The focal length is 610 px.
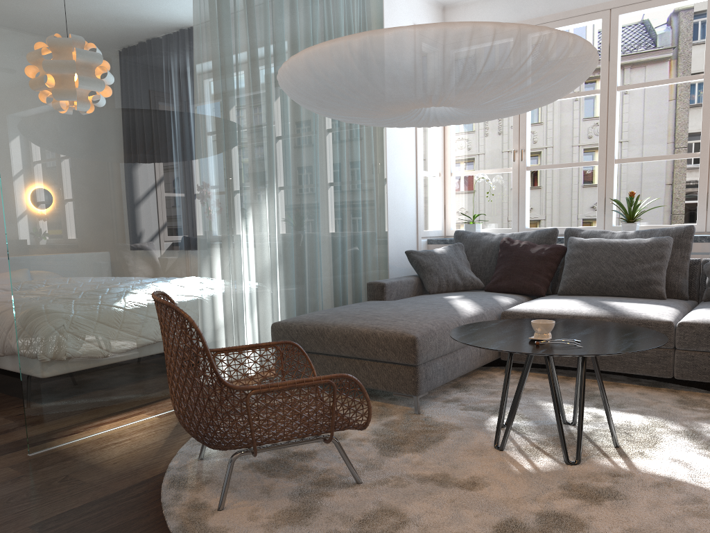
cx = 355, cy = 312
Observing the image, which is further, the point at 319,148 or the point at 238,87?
the point at 319,148

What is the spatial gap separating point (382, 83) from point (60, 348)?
70.4 inches

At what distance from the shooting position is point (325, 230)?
13.7 ft

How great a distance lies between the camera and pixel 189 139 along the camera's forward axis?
3206 mm

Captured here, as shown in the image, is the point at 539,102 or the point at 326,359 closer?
the point at 539,102

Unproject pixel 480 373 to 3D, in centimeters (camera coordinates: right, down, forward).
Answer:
(78, 38, 379)

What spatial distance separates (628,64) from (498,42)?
2391 inches

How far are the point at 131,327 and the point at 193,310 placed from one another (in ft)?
1.26

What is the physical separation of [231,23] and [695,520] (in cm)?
320

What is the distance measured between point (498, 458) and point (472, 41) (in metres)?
1.57

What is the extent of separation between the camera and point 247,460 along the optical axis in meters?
2.47

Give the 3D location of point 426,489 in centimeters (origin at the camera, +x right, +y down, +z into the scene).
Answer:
(25, 62, 215)

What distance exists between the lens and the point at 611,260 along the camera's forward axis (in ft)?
13.0

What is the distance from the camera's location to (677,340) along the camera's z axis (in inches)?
125

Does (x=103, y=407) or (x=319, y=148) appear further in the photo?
(x=319, y=148)

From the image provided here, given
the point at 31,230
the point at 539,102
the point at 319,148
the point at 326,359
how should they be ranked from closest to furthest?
the point at 31,230 → the point at 539,102 → the point at 326,359 → the point at 319,148

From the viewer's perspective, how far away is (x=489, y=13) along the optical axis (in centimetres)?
507

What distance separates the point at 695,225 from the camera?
14.4 ft

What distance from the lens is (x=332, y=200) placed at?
4.21 meters

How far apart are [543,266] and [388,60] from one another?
2.34 metres

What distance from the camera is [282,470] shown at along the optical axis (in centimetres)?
236

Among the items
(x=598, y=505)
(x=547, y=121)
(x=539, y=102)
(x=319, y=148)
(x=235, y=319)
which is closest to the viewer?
(x=598, y=505)

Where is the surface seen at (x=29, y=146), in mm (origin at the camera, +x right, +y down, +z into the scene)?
(-1352, -691, 2547)
